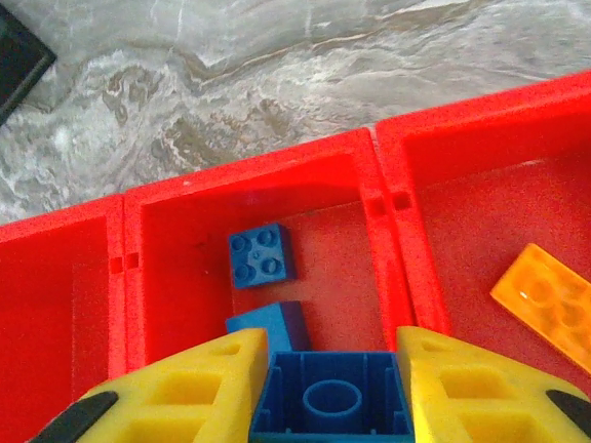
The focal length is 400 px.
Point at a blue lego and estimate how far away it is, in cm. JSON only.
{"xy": [260, 250], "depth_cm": 22.4}
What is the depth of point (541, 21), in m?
0.234
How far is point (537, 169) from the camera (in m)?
0.213
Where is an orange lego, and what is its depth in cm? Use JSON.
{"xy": [582, 320], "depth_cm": 17.5}
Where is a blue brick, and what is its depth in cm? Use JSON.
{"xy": [282, 320], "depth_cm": 20.0}
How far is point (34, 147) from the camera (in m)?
0.321
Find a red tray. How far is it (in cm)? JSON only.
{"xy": [545, 165], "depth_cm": 21.2}
